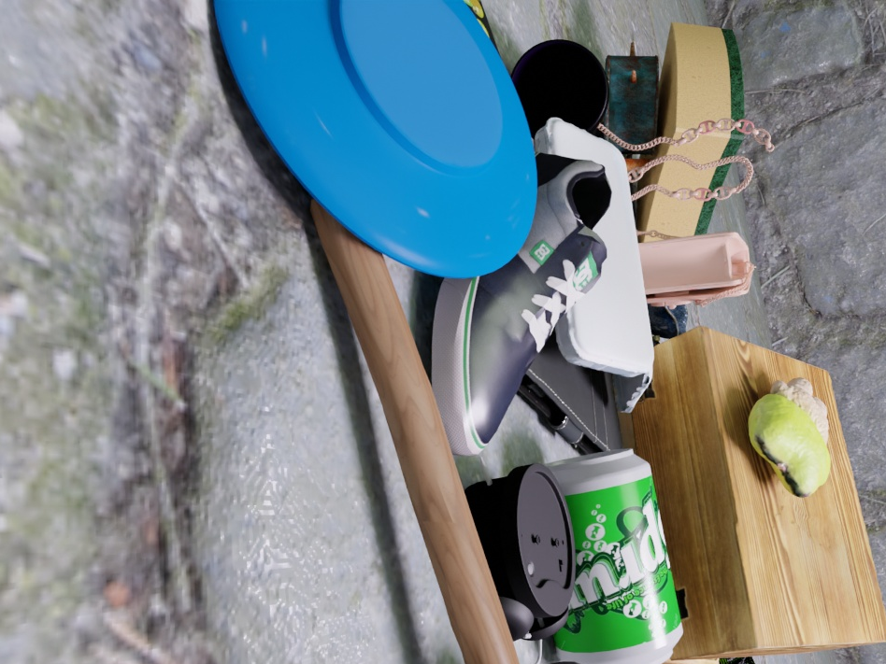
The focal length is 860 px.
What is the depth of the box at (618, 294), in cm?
70.0
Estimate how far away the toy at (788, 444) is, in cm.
74.9
